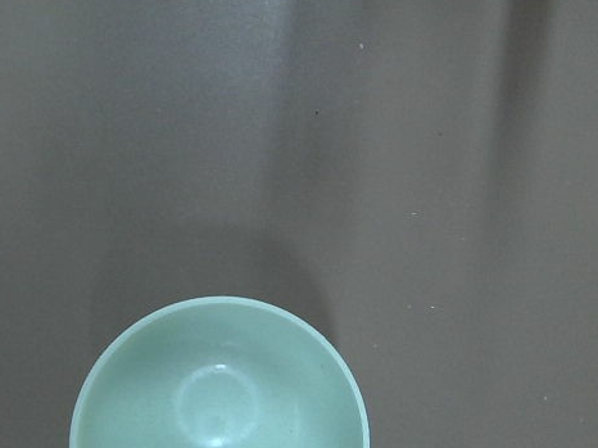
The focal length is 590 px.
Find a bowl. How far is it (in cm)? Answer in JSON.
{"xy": [220, 431], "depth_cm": 31.8}
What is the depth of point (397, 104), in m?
0.33
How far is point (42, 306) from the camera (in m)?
0.32
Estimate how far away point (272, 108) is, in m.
0.32
